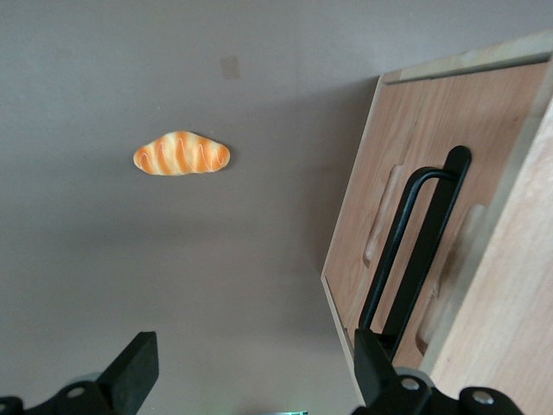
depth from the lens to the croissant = 47.0 cm
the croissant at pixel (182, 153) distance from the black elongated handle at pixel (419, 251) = 33.4 cm
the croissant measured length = 13.6 cm
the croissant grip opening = 6.1 cm
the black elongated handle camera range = 29.4 cm
